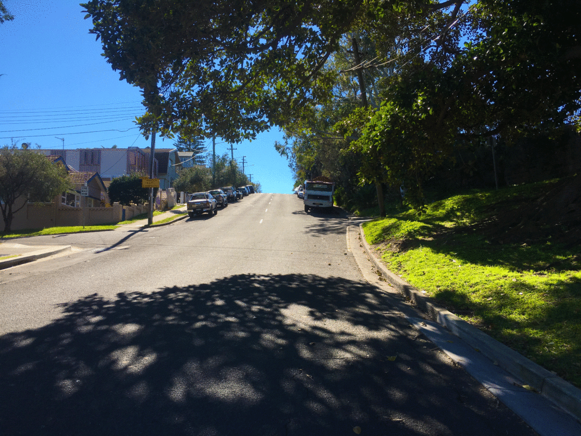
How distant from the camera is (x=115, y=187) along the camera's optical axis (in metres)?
39.6

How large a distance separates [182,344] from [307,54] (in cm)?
786

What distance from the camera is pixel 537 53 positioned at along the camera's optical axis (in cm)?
853

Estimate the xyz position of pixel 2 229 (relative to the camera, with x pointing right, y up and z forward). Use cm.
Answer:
(-1851, -72, 2720)

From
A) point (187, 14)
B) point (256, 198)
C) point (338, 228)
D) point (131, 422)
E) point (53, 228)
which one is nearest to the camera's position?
point (131, 422)

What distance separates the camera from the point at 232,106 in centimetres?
1202

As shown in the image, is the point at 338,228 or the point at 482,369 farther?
the point at 338,228

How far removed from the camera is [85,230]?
24188 mm

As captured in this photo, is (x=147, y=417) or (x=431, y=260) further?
(x=431, y=260)

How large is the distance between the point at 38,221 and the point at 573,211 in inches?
1203

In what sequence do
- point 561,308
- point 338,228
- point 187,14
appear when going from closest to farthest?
point 561,308
point 187,14
point 338,228

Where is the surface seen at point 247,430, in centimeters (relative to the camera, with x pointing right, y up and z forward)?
(-33, -165, 329)

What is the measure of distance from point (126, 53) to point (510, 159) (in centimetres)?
1719

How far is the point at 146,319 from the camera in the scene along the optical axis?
6.26 m

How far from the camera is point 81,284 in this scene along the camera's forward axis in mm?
9227

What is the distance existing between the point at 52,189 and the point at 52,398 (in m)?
26.7

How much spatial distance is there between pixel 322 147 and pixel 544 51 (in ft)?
87.6

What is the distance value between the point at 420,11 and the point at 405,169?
404 cm

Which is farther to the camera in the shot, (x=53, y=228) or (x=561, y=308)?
(x=53, y=228)

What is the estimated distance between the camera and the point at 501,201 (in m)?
13.4

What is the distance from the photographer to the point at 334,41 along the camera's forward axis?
1068cm

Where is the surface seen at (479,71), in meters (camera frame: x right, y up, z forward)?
(4.41, 3.43, 9.88)

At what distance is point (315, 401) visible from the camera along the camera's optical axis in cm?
377
